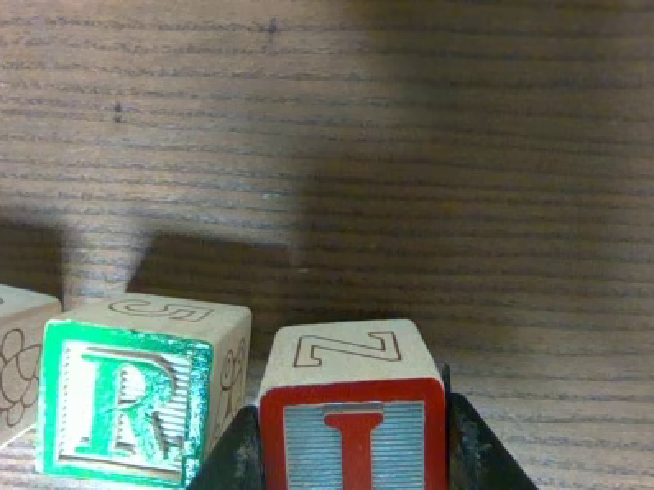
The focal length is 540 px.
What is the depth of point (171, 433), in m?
0.090
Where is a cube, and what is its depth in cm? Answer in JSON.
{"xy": [145, 352], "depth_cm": 8.9}
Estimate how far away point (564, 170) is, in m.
0.113
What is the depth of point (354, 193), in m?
0.115
